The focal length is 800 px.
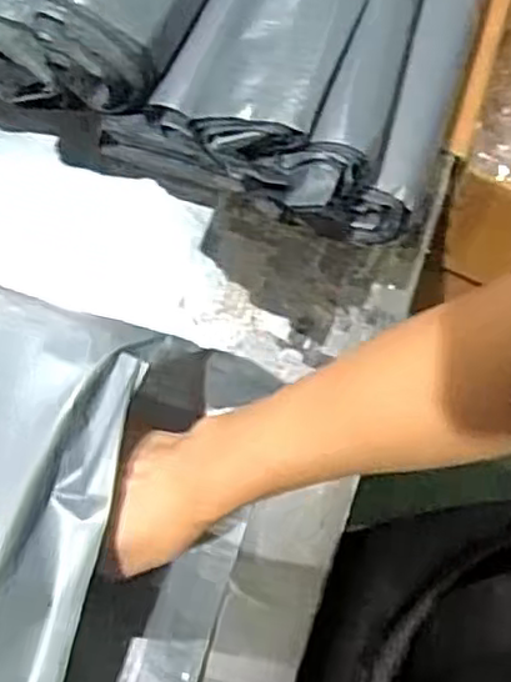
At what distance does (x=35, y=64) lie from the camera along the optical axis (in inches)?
22.94

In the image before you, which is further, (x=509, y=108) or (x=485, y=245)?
(x=509, y=108)

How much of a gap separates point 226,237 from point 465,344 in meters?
0.300

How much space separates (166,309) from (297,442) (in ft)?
0.747

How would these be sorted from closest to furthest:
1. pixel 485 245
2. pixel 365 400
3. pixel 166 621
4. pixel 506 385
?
pixel 506 385 → pixel 365 400 → pixel 166 621 → pixel 485 245

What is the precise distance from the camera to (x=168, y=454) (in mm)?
419

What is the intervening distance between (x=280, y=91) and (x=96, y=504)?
0.908 ft

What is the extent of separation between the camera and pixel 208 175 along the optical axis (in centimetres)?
60.6

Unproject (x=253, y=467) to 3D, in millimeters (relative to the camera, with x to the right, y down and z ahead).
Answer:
(-1, 59, 381)

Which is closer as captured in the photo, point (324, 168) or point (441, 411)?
point (441, 411)

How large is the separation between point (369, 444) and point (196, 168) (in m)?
0.321

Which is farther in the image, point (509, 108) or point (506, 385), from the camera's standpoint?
point (509, 108)

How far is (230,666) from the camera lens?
478mm

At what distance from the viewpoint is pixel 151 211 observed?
0.604 metres

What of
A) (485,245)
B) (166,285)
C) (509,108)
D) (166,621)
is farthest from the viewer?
(509,108)

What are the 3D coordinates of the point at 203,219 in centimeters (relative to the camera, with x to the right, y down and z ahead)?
(-4.0, -9.2, 59.7)

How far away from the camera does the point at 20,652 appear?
0.382 meters

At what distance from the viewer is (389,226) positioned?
574mm

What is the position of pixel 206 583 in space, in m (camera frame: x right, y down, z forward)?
(-0.029, 0.144, 0.490)

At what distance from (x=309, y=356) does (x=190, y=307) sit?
9.1 cm

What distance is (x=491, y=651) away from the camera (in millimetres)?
368

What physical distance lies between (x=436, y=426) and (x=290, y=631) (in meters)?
0.212

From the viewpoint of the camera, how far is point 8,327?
1.400 ft
